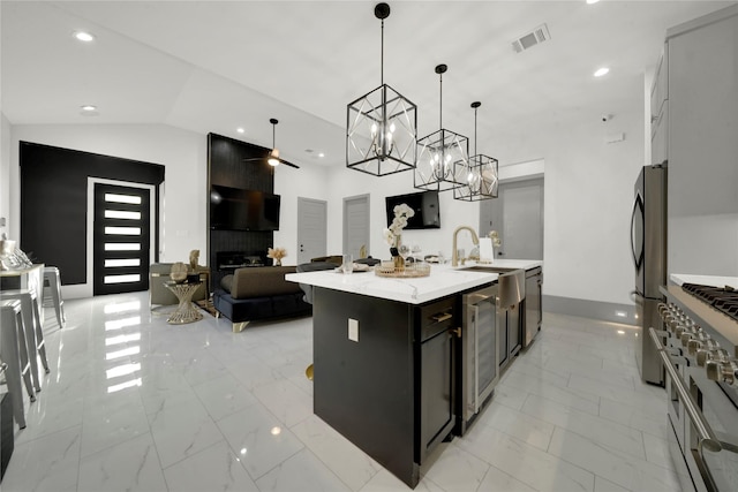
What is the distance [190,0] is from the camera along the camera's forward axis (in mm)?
2119

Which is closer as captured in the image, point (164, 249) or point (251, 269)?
point (251, 269)

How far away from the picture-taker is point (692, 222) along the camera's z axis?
80.7 inches

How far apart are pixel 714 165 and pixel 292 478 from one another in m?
3.48

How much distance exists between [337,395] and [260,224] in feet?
17.3

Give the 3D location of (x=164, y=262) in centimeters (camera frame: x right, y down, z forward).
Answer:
(-389, 31, 511)

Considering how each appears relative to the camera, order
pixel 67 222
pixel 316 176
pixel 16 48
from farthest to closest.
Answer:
pixel 316 176
pixel 67 222
pixel 16 48

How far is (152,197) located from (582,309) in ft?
28.3

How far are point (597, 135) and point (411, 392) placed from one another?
15.5ft

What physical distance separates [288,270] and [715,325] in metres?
3.51

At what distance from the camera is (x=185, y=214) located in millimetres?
5320

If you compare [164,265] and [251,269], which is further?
[164,265]

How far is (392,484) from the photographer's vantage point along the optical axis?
1.26 m

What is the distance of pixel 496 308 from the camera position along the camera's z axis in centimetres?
190

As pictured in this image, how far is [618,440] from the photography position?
5.03 ft

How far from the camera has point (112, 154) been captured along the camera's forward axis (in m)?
4.86

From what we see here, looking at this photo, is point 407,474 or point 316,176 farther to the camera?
point 316,176

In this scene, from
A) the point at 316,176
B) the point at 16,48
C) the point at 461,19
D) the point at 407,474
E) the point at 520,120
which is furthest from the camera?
the point at 316,176

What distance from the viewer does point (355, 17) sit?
7.42ft

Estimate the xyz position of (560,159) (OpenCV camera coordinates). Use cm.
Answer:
(299, -135, 419)

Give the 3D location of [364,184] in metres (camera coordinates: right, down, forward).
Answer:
(-0.10, -1.58, 6.94)

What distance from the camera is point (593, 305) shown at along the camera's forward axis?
3920 millimetres

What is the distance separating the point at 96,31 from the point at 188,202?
10.4 ft
